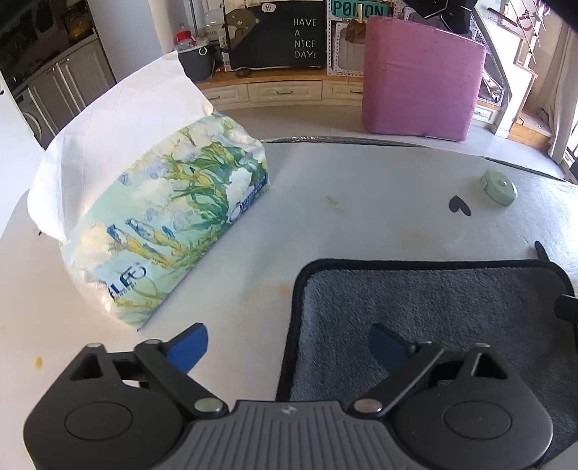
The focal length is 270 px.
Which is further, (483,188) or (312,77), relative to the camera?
(312,77)

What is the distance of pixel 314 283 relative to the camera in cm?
18.3

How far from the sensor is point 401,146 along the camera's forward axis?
277mm

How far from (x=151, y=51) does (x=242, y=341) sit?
1882mm

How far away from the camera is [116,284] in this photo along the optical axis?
0.141 metres

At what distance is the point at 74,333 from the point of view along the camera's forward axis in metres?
0.185

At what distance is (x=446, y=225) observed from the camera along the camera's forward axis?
221mm

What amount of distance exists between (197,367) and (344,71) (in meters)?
1.776

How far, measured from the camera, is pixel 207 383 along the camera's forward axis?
168mm

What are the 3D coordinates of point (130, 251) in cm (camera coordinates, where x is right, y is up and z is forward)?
(-9.8, 0.7, 14.8)

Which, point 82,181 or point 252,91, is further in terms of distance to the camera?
point 252,91

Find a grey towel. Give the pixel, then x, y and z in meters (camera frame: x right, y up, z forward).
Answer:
[426, 307], at (0.100, -0.031, 0.176)

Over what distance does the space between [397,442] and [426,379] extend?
3.4 cm

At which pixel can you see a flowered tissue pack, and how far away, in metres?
[169, 224], 0.162 metres

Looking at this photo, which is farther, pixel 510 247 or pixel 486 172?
pixel 486 172

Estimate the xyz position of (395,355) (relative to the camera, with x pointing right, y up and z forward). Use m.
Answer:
(0.048, -0.041, 0.109)

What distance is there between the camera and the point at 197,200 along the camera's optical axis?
171mm

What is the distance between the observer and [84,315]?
19.3 cm

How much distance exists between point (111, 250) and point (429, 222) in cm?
25.5
